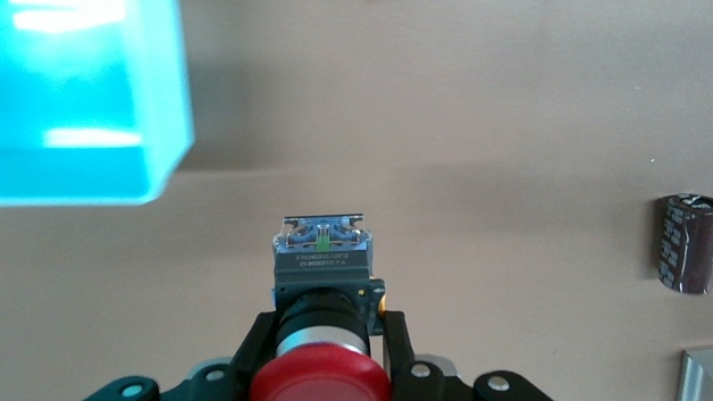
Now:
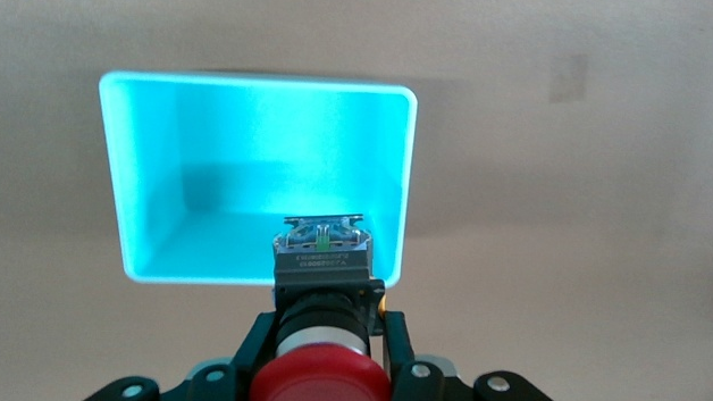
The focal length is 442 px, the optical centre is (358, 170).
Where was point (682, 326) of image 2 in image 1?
[576, 270]
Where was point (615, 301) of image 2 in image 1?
[491, 242]
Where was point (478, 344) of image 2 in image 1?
hidden
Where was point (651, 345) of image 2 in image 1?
[543, 295]
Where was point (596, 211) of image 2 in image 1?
[447, 133]
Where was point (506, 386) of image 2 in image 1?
on the gripper
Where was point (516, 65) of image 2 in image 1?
out of view
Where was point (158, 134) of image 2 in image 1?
out of view
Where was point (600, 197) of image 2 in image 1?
[448, 115]
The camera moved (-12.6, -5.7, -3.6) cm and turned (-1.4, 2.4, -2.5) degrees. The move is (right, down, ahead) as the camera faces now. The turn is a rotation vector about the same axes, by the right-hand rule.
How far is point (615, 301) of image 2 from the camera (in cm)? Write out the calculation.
Same point in image 1: (491, 242)
Lens distortion: small
Without the rotation = (491, 242) rotated by (1.4, -2.4, 2.5) degrees = (468, 235)
Shift in x = 468 - 615 = -147 px
Pixels from centre = 468 - 358 = 110 px
Depth = (focal length * move right - pixels from centre * move ahead) / shift = (442 * (-12.6) - 110 * (-3.6)) / (-147) = (-5569.2 - (-396)) / (-147) = -5173.2 / (-147) = 35.2 cm
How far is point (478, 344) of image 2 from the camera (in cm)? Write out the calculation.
Same point in image 1: hidden, so can't triangulate
Depth: about 35.0 cm
